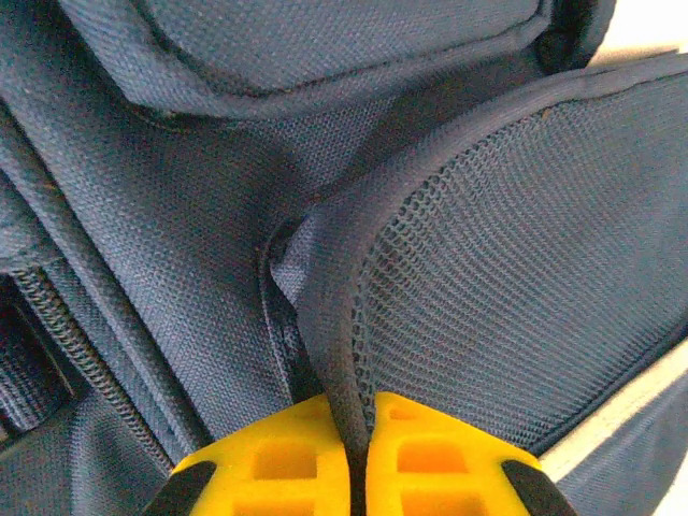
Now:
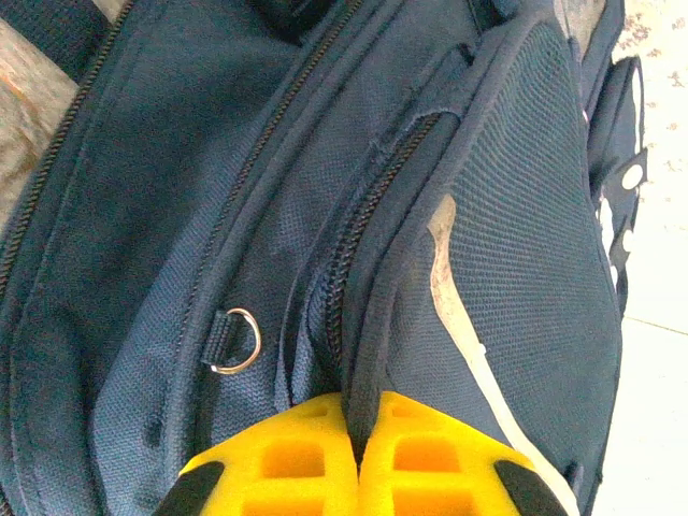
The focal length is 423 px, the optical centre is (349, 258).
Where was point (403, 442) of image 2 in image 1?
on the gripper
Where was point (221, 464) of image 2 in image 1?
on the gripper
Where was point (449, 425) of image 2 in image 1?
on the gripper
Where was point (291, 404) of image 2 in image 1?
moved
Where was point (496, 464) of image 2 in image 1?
on the gripper
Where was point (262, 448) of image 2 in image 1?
on the gripper
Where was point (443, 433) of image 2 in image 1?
on the gripper
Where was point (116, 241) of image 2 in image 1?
out of view
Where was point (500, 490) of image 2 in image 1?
on the gripper
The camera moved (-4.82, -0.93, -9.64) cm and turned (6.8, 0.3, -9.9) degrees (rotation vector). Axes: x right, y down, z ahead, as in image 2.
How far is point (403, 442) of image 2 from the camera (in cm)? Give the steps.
Match in image 1: it moves with the camera, so can't triangulate
Estimated depth ≈ 7.0 cm
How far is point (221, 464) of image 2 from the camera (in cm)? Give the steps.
Match in image 1: it moves with the camera, so can't triangulate
Estimated depth ≈ 6.2 cm
